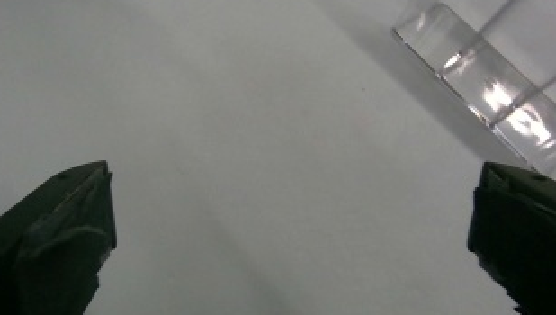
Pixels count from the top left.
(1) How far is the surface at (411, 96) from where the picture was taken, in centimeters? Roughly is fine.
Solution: roughly 24 centimeters
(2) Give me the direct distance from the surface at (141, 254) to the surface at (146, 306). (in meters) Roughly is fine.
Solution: roughly 0.02 meters
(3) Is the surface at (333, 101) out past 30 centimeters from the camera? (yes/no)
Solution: no
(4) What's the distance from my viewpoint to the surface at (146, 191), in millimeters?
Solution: roughly 171 millimeters
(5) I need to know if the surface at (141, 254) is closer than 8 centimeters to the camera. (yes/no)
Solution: no
